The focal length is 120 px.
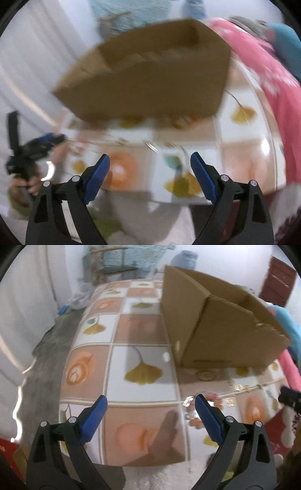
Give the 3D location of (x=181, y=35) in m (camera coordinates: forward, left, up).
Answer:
(0.225, -0.082, 0.228)

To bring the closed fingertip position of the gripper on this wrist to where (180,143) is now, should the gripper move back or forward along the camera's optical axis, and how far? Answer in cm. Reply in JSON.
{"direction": "forward", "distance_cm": 2.8}

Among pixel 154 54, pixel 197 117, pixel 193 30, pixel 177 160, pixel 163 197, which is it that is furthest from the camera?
pixel 154 54

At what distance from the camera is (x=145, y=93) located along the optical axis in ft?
0.484

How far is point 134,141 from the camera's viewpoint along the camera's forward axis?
0.182m

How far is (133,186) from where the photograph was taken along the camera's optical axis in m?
0.142

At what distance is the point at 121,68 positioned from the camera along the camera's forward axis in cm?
11.5

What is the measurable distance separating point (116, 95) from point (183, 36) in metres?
0.239

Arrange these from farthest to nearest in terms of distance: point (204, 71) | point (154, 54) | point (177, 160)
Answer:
1. point (154, 54)
2. point (177, 160)
3. point (204, 71)

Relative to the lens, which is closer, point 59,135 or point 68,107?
point 59,135

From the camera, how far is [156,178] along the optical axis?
14.0cm

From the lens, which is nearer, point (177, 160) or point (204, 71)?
point (204, 71)

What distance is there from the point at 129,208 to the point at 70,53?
185.9 centimetres

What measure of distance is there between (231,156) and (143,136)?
0.448 ft

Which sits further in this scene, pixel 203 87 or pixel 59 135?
pixel 59 135

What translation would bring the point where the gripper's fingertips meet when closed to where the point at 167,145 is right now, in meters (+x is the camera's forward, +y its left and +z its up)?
(0.033, -0.025, 0.006)

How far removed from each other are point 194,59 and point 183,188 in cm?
14.4

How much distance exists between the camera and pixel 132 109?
18.4 cm

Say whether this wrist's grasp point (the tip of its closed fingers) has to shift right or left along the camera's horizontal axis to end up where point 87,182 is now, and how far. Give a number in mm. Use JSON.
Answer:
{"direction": "left", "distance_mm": 46}

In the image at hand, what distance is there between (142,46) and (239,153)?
0.332 meters

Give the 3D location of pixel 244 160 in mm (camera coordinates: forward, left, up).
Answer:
(111, -129, -48)

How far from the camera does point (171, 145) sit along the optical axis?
0.159 metres

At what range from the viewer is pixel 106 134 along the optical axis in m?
0.208

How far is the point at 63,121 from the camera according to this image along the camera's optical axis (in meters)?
0.293

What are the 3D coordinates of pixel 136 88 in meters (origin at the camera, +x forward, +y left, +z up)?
(0.141, 0.015, 0.045)

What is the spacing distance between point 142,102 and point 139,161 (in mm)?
85

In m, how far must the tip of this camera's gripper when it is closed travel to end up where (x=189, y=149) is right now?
0.058
